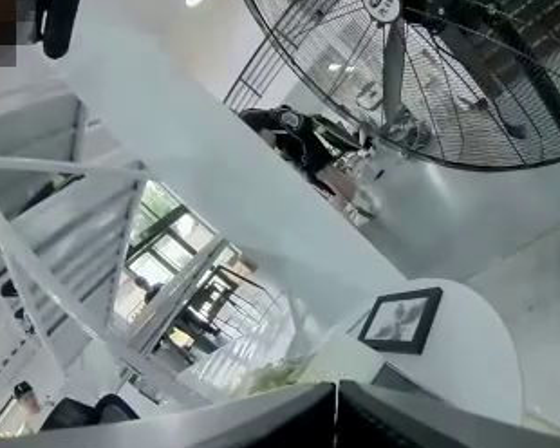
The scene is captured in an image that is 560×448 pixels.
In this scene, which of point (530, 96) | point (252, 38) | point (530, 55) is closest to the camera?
point (530, 55)

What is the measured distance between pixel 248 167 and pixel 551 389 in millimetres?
1192

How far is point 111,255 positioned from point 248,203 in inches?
40.49

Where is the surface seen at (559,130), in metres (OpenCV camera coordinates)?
(0.502, -0.193, 0.331)

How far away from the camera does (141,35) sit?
2.821 feet

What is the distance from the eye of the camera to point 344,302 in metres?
0.86

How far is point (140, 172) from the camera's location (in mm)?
918

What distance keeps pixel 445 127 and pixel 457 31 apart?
0.21m

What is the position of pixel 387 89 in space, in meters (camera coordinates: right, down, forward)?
(0.222, -0.300, 0.535)

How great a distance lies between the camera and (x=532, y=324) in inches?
26.75

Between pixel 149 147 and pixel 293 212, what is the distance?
49.3cm

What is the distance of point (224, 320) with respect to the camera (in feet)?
13.47

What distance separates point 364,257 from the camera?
2.965ft

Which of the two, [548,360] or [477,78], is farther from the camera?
[548,360]

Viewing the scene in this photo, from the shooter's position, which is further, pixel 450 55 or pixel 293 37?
pixel 293 37

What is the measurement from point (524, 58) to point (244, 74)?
6225 millimetres

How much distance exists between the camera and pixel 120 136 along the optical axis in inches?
33.59

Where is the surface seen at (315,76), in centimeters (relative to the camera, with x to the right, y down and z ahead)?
(7.7, -37.9, 65.9)

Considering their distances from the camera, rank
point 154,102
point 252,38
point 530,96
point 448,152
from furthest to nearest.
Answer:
point 252,38
point 154,102
point 448,152
point 530,96

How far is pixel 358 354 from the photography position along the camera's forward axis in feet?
1.04

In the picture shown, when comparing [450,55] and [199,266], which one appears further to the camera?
[199,266]

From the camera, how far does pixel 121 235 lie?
1370 mm

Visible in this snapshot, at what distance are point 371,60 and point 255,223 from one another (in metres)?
0.53
